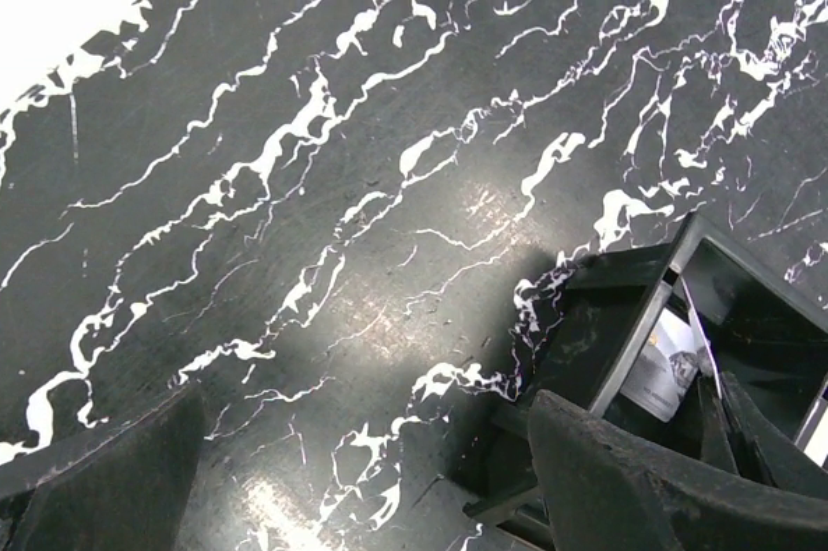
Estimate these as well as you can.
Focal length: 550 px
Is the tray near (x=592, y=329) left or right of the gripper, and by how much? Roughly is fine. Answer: 12cm to the right
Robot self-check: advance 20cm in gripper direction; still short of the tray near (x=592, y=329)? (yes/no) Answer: no
